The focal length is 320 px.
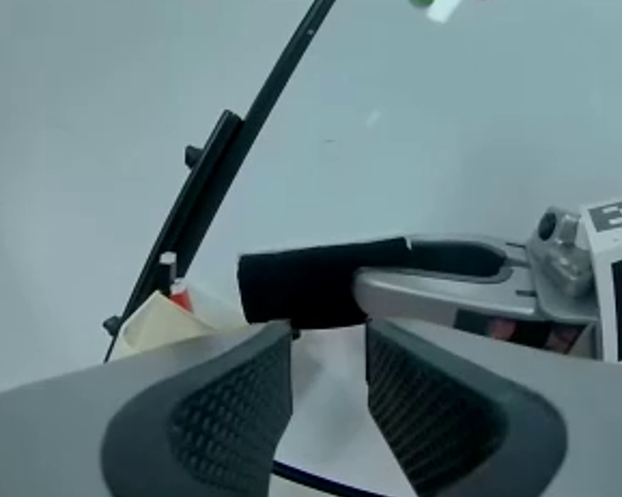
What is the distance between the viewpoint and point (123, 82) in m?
0.30

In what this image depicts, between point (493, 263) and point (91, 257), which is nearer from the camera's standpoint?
point (493, 263)

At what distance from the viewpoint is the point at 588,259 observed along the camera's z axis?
0.14 meters

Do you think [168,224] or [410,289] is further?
[168,224]

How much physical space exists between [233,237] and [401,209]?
0.17m

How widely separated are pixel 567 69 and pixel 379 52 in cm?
23.5

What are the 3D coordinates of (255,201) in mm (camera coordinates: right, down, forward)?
(-55, -45, 312)

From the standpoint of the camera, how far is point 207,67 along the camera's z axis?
29.3cm

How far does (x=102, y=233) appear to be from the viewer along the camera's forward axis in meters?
0.32

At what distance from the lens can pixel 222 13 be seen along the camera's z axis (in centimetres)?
28.4

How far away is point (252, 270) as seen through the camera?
0.679ft

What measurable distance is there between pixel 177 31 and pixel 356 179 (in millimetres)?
255

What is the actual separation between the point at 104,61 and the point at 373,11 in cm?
31.2

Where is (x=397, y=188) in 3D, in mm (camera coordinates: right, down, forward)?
(84, -57, 306)

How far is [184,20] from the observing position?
0.29 metres

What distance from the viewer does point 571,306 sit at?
135 mm

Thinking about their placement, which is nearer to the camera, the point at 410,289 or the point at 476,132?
the point at 410,289

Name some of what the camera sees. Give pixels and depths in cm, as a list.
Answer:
- box (149, 323): 26.3 cm
